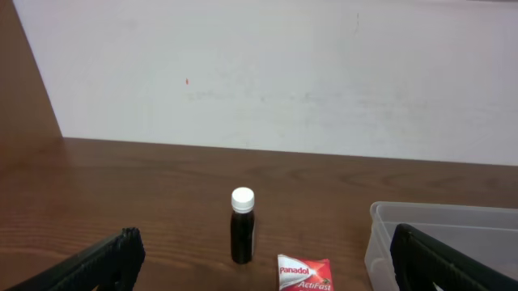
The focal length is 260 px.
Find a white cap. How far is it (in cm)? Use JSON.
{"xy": [244, 193], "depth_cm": 34.4}
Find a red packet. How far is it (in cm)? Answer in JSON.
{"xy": [304, 274], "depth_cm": 32.8}
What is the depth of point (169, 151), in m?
0.651
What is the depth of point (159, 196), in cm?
50.0
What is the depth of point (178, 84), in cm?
60.3
